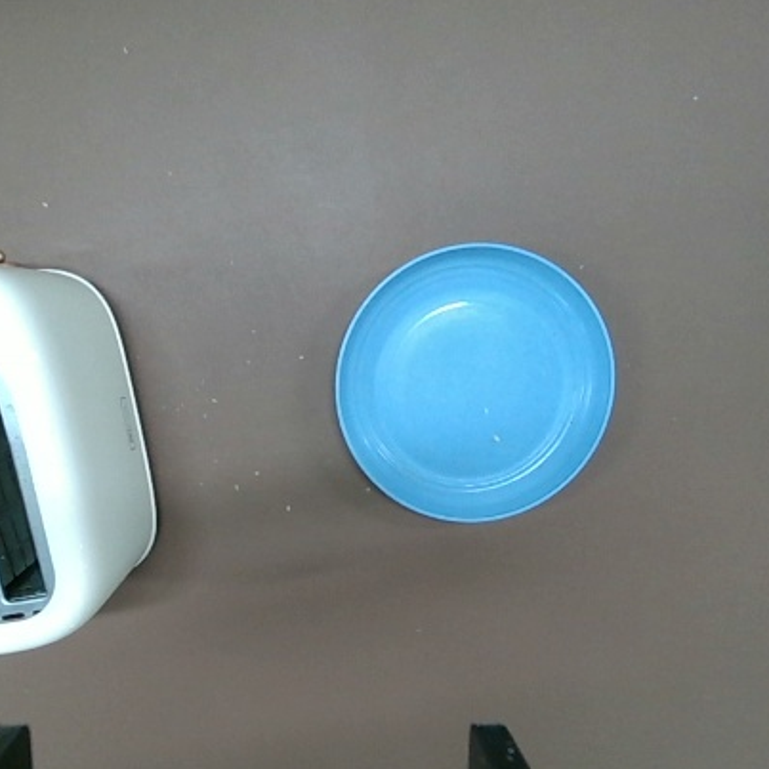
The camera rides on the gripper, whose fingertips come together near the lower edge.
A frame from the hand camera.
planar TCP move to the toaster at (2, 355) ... Left by 6 in, then up by 4 in.
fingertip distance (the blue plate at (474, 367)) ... 17 in.
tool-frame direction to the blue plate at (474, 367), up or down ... Up.
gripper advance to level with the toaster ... 9 in.
